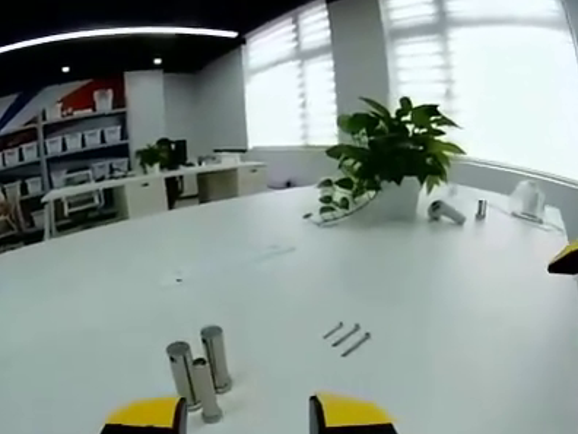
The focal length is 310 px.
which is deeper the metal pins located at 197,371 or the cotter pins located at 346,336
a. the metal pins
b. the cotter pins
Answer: b
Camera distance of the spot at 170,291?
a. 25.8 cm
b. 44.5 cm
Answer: b
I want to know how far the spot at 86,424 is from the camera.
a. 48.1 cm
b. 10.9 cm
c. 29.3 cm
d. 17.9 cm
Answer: d
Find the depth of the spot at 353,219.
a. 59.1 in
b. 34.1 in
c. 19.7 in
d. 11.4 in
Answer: b
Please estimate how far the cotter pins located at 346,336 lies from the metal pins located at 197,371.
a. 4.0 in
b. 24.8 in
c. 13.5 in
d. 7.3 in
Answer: d
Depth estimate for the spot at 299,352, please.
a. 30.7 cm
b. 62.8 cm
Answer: a
